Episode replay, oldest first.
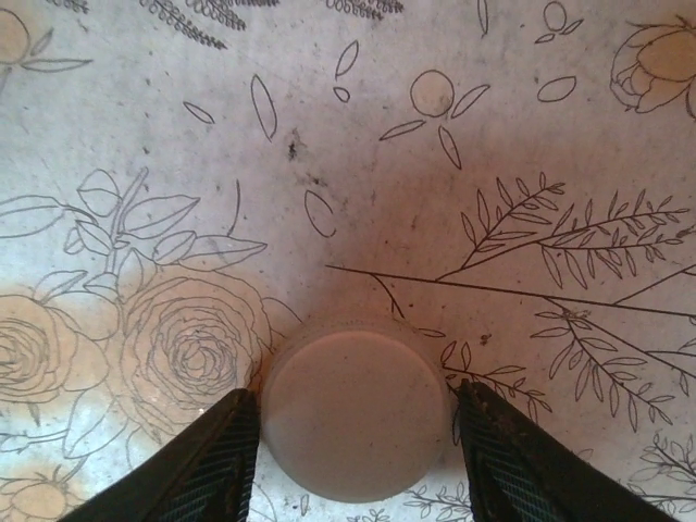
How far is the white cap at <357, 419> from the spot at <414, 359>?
1.7 cm.
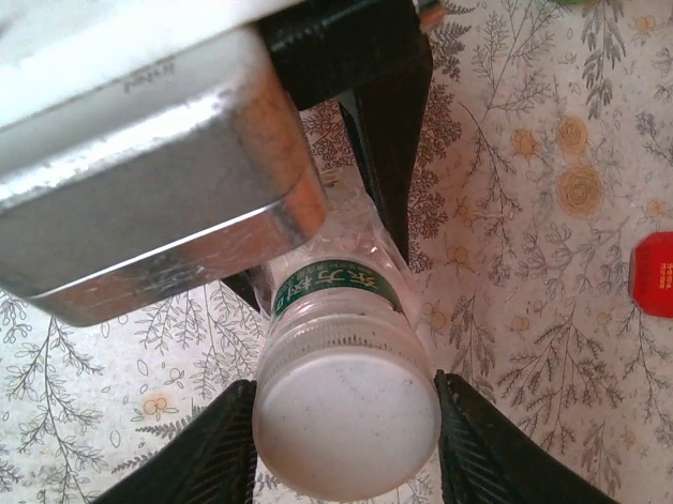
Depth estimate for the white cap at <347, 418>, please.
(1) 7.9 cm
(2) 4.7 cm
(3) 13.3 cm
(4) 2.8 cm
(1) 7.9 cm
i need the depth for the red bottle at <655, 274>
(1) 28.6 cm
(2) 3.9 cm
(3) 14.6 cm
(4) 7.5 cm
(1) 28.6 cm
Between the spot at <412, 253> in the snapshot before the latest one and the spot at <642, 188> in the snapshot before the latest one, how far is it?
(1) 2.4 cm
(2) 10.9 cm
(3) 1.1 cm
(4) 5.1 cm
(4) 5.1 cm
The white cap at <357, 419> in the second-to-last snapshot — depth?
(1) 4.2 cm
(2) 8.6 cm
(2) 8.6 cm
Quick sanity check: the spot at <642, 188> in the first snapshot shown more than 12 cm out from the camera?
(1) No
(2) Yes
(1) No
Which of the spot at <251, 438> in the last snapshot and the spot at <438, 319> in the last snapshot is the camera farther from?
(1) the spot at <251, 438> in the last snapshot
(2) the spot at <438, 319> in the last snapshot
(2) the spot at <438, 319> in the last snapshot
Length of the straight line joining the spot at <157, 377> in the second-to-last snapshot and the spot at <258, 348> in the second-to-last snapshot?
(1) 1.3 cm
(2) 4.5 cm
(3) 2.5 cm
(3) 2.5 cm
